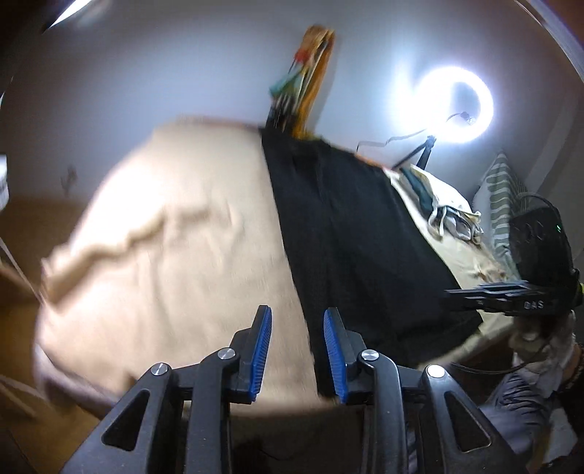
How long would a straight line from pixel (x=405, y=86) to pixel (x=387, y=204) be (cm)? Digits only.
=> 44.4
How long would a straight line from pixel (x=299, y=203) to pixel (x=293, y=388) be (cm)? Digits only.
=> 22.4
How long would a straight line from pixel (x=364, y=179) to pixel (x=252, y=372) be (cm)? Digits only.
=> 45.1
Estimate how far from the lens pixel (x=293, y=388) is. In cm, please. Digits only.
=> 14.4
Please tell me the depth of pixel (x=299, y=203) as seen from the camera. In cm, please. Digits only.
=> 29.4
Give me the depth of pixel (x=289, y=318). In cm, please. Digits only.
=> 18.6
